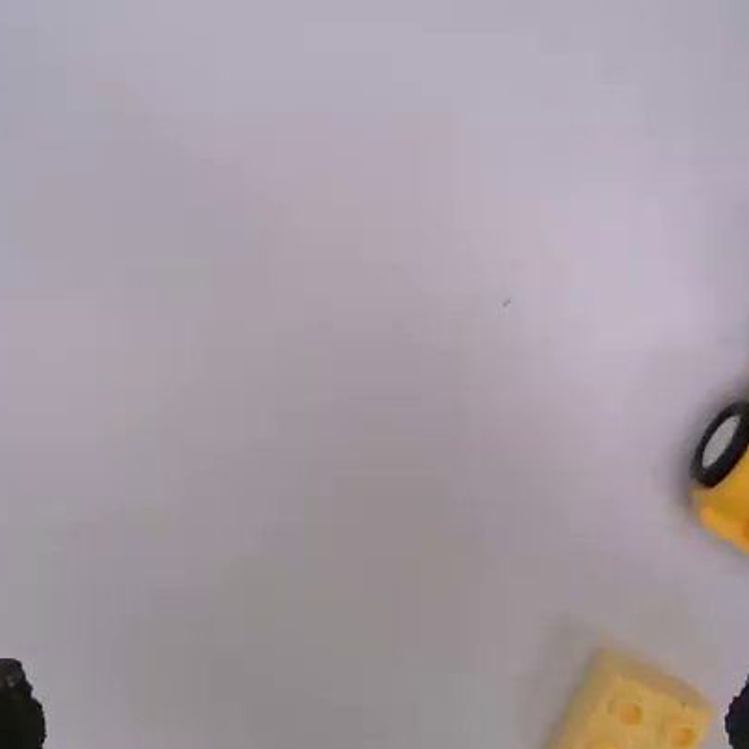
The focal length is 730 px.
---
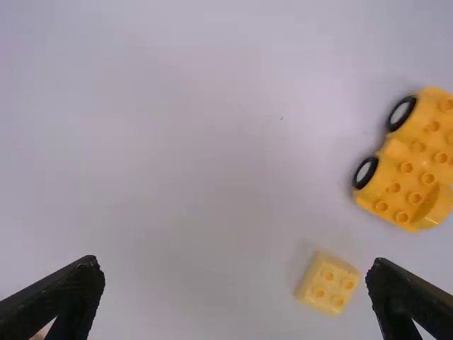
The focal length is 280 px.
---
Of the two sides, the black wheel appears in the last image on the right.
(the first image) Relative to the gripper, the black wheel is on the right.
